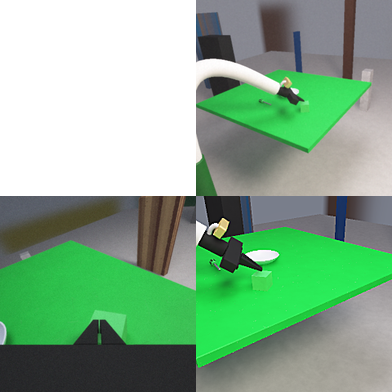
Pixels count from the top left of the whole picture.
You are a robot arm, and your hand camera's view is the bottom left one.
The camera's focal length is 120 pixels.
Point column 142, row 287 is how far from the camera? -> It's about 29.1 cm away.
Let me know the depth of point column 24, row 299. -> Estimated at 35.1 cm.
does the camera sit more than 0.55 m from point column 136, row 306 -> nope
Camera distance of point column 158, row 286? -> About 28.2 cm.
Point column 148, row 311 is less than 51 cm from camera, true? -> yep
